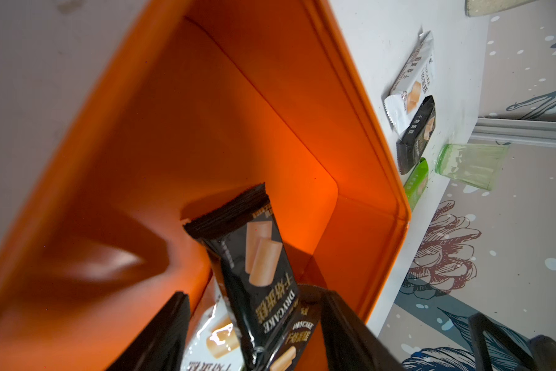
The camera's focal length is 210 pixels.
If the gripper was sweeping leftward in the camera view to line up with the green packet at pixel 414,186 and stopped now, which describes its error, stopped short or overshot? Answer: overshot
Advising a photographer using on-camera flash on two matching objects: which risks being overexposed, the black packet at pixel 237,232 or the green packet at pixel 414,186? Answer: the black packet
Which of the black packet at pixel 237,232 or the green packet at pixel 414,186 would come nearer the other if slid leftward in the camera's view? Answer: the green packet
